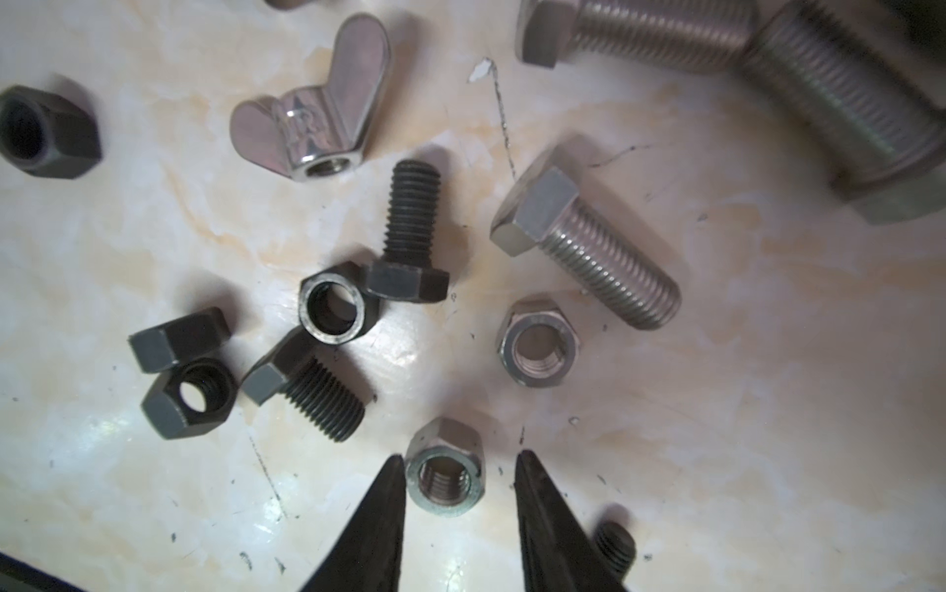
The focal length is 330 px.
(1) Along the approach vector, what's the offset from the TCP to the silver hex nut @ [447, 470]?
Solution: 0.9 centimetres
